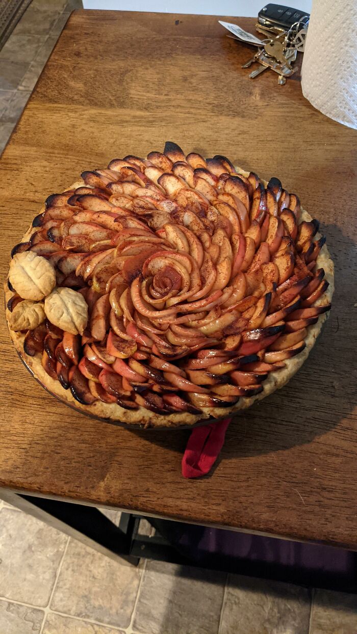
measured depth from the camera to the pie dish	0.52 meters.
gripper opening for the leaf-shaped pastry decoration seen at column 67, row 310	0.04 meters.
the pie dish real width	0.24 meters.
